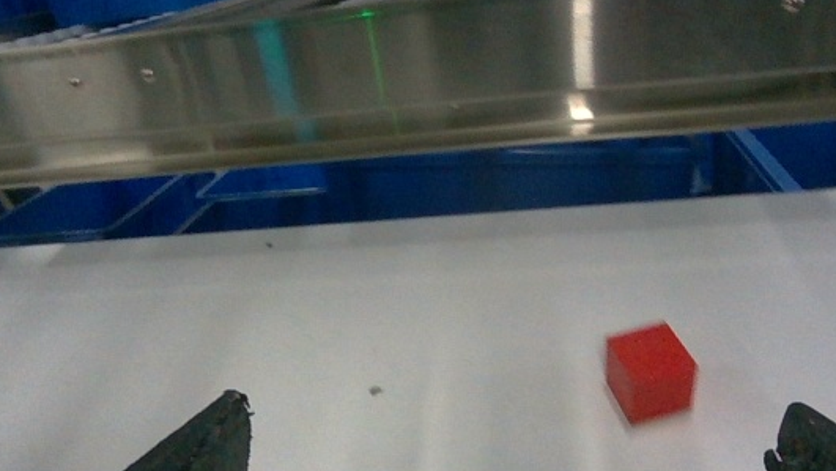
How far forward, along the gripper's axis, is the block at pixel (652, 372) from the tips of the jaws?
17.6 centimeters

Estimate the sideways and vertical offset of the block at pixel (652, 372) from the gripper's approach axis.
right 8.9 centimeters / down 13.3 centimeters

